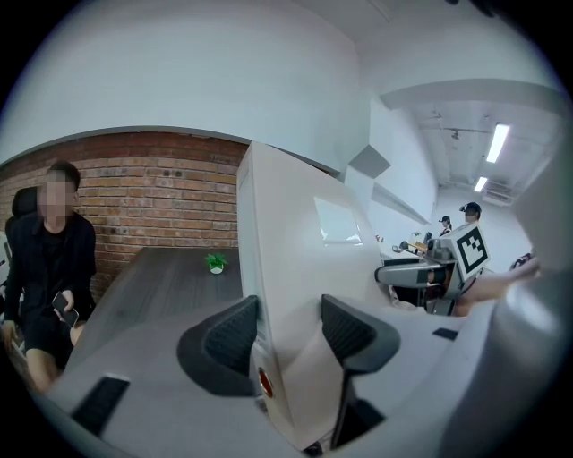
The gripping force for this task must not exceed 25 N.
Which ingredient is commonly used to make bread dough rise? Yeast
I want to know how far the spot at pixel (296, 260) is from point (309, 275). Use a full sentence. The 3D distance between the spot at pixel (296, 260) and point (309, 275) comes to 16 millimeters.
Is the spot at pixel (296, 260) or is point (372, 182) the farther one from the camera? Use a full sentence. Given the spot at pixel (296, 260) and point (372, 182), the farther one from the lens is point (372, 182).
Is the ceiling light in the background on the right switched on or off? The ceiling light is switched on.
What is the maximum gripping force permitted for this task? The maximum permitted gripping force is 25 N.
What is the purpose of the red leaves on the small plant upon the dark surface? The plant's leaves are green, not red.
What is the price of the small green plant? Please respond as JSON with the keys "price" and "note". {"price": null, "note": "The price cannot be determined from the photo."}
